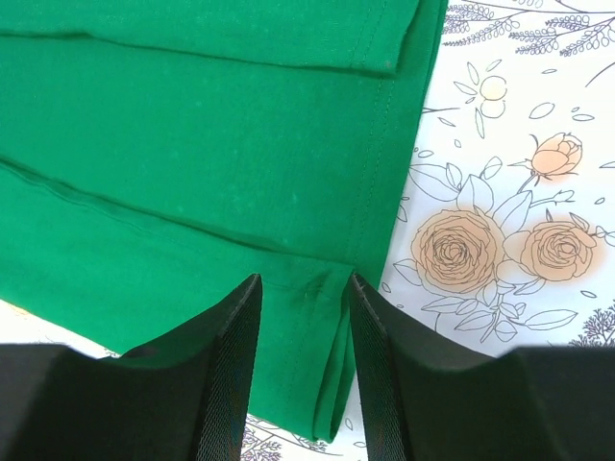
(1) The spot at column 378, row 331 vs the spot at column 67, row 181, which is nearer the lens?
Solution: spot at column 378, row 331
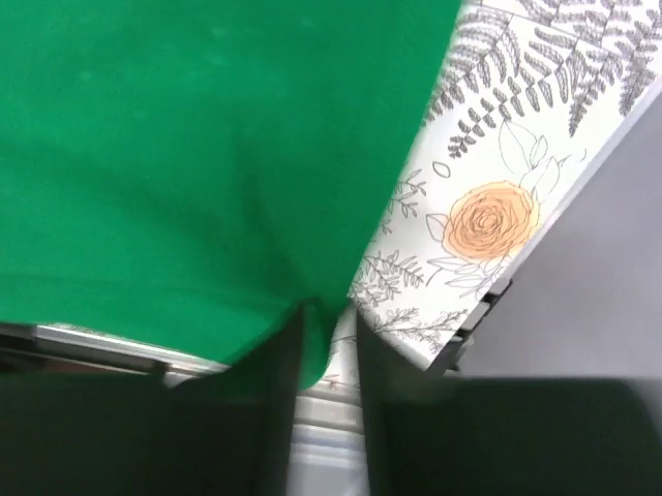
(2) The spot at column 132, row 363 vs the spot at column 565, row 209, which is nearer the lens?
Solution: spot at column 565, row 209
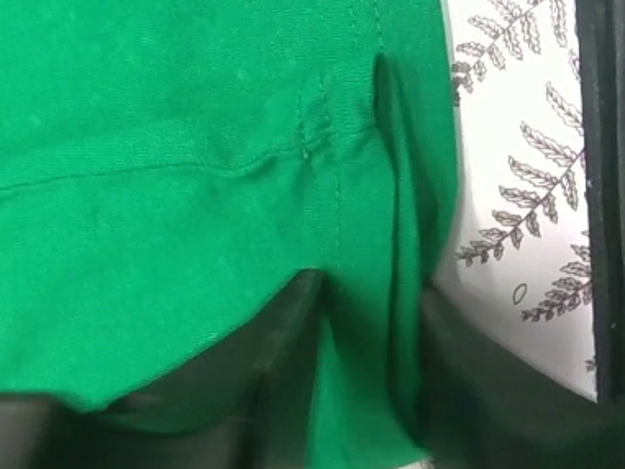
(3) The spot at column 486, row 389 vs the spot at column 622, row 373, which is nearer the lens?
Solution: spot at column 486, row 389
